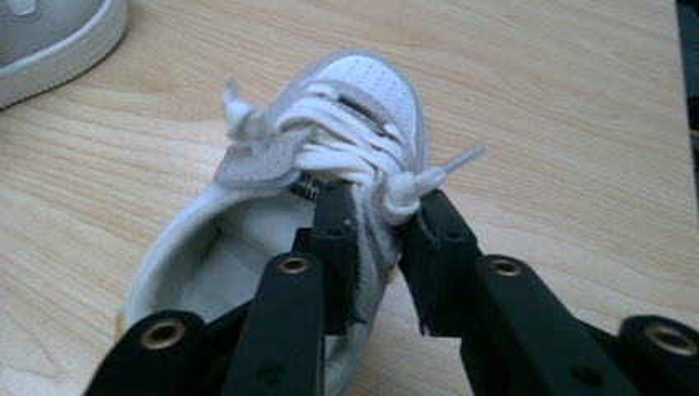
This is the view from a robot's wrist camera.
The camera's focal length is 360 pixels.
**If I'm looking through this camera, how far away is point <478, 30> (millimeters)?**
238mm.

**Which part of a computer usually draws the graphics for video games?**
The graphics card (GPU)

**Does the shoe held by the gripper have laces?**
Yes, it does.

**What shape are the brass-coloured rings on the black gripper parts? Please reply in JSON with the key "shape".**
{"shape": "round"}

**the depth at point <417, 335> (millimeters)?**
141mm.

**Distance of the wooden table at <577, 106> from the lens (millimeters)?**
212mm.

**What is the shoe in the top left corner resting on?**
It is resting on a surface with a light wood grain.

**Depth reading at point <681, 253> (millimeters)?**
170mm.

